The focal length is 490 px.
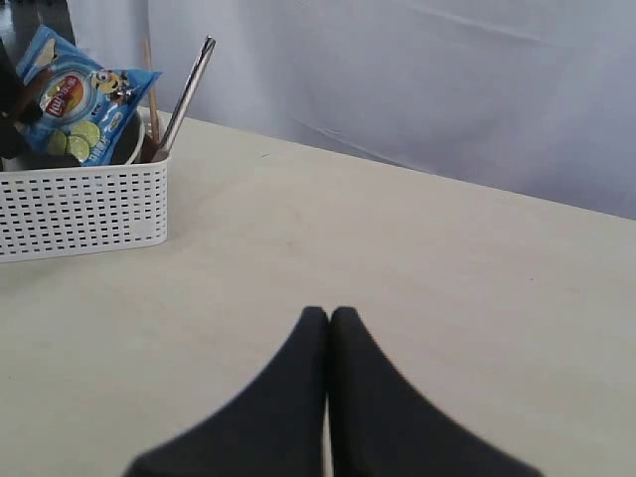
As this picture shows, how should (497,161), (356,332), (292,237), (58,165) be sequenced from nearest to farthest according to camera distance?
1. (356,332)
2. (58,165)
3. (292,237)
4. (497,161)

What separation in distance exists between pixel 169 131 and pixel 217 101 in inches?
25.25

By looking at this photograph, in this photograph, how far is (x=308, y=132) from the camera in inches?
40.71

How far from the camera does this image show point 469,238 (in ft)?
1.785

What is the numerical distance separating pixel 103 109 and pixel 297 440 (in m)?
0.442

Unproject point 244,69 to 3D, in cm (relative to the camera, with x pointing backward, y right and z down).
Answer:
(-100.6, -14.8, -30.8)

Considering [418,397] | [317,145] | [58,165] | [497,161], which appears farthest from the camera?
[317,145]

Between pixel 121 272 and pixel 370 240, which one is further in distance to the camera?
pixel 370 240

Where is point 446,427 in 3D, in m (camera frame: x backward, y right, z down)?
(-0.068, 0.018, 0.029)

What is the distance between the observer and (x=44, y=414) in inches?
12.28

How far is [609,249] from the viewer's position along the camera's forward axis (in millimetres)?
546

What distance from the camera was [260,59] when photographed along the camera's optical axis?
987mm

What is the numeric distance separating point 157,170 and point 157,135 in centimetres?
9.1

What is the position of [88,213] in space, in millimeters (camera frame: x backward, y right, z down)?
(-441, -204, -6)

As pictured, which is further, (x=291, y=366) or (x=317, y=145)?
(x=317, y=145)

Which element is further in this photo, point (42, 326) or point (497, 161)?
point (497, 161)

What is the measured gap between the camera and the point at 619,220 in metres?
0.610

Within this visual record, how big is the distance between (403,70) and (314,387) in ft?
2.945

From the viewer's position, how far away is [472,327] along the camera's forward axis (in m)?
0.415

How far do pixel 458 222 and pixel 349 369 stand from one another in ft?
1.693

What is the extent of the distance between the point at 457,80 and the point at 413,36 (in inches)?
4.39

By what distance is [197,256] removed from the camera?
18.70 inches

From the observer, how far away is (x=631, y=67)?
2.514ft
